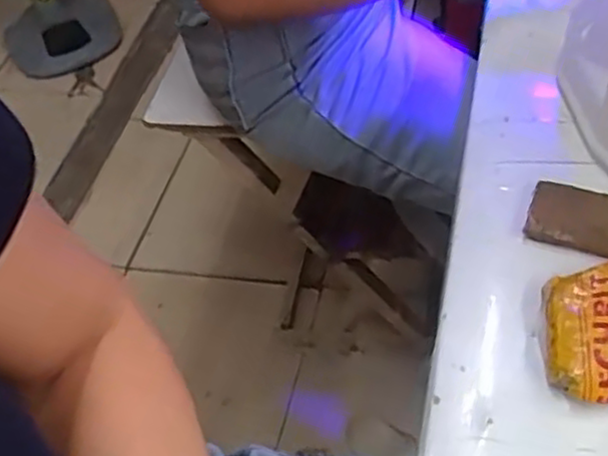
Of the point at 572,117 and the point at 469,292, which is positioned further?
the point at 572,117

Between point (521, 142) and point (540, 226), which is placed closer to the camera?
point (540, 226)

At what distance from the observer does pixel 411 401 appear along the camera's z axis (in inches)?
47.40

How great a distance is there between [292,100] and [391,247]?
1.307 ft

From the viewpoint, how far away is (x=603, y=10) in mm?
534

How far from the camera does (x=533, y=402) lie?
0.407 m

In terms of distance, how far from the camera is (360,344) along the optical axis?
1325 mm

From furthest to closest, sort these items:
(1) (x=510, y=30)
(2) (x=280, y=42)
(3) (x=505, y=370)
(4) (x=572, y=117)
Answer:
(2) (x=280, y=42) → (1) (x=510, y=30) → (4) (x=572, y=117) → (3) (x=505, y=370)

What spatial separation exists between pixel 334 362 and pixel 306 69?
2.339 ft

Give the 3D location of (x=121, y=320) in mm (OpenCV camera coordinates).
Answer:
(-81, 42, 353)

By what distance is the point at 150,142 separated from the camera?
1.908 metres

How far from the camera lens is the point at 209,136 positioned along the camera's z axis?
899 mm

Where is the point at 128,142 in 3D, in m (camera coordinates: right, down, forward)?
(-0.439, -0.223, 1.932)

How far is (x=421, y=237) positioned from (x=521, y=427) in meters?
0.655

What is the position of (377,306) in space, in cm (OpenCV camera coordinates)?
(12.7, 13.2, 121.1)

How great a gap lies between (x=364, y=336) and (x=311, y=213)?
0.397 meters

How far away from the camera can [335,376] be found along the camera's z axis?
129.2 centimetres

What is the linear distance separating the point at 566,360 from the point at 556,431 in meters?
0.040

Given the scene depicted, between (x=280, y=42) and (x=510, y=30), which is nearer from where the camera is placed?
(x=510, y=30)

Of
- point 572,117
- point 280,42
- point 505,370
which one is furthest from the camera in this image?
point 280,42

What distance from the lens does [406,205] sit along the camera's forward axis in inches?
39.99

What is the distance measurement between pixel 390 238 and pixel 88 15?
4.580 feet

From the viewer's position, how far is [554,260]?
1.496 ft
